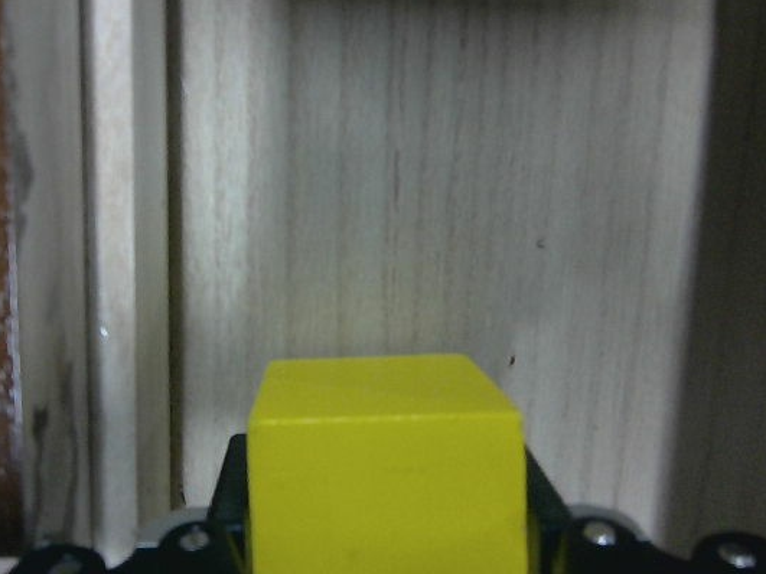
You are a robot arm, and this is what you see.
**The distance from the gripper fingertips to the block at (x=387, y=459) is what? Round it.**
Around 0.04 m.

